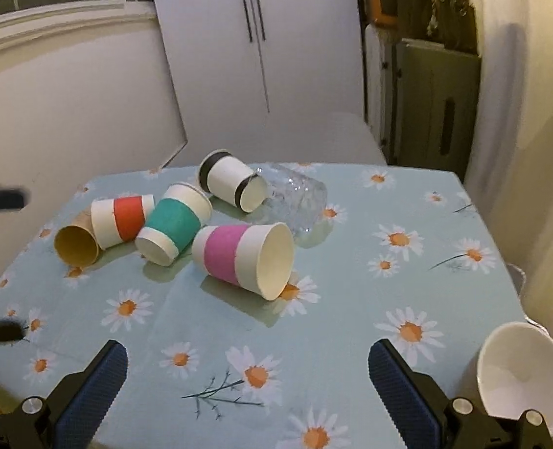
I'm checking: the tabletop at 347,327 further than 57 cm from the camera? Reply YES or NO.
NO
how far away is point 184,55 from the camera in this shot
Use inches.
About 54.8 in from the camera.
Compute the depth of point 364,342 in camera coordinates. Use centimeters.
The depth is 25.3 cm.
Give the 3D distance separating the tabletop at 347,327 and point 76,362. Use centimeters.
Approximately 28.9 cm.
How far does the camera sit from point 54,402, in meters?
Roughly 0.056 m.
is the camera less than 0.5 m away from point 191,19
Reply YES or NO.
NO
